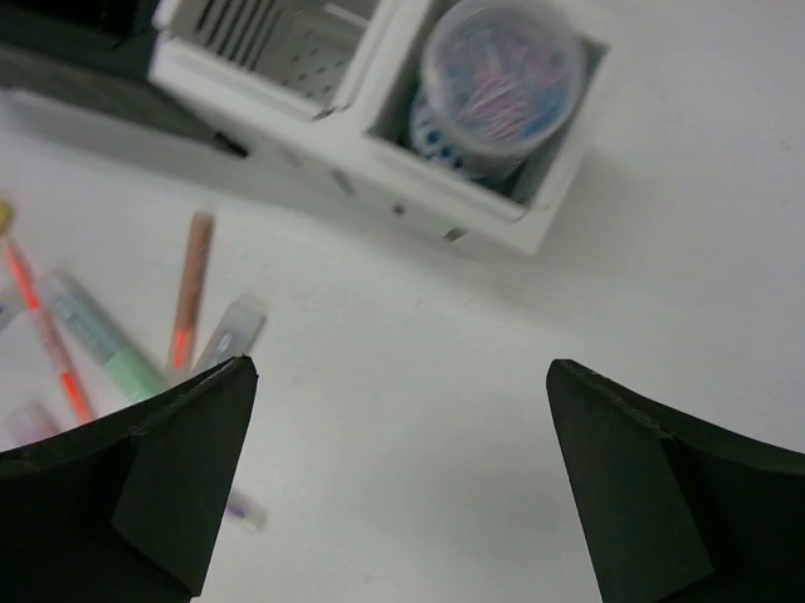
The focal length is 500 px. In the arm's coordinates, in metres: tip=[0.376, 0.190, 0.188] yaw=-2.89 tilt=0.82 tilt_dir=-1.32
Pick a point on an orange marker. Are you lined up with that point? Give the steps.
Orange marker: pixel (45, 333)
Going straight down, the gripper lands at: (402, 322)
Offset right in the picture ≈ -0.242 m
Offset up in the picture ≈ -0.007 m
Picture right, in the arm's axes = (cos(yaw), sin(yaw)) = (cos(-2.89), sin(-2.89)) = (-0.969, -0.249)
Picture up, in the arm's axes = (-sin(yaw), cos(yaw)) = (0.249, -0.969)
Move = offset right × picture right + offset up × picture up = -0.242 × (-0.969, -0.249) + (-0.007) × (0.249, -0.969) = (0.233, 0.067) m
Target = tip + move = (0.376, 0.190) + (0.233, 0.067) = (0.609, 0.257) m
Distance to move = √(0.233² + 0.067²) = 0.242 m
Lined up (within 0.02 m)? 0.242 ≥ 0.02, so no
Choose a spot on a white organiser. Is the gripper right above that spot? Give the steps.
White organiser: pixel (306, 81)
Going straight down, the gripper lands at: (402, 322)
Offset right in the picture ≈ -0.058 m
Offset up in the picture ≈ 0.150 m
Picture right, in the arm's axes = (cos(yaw), sin(yaw)) = (cos(-2.89), sin(-2.89)) = (-0.969, -0.249)
Picture up, in the arm's axes = (-sin(yaw), cos(yaw)) = (0.249, -0.969)
Move = offset right × picture right + offset up × picture up = -0.058 × (-0.969, -0.249) + 0.150 × (0.249, -0.969) = (0.094, -0.131) m
Target = tip + move = (0.376, 0.190) + (0.094, -0.131) = (0.470, 0.059) m
Distance to move = √(0.094² + (-0.131)²) = 0.161 m
Lined up (within 0.02 m)? 0.161 ≥ 0.02, so no
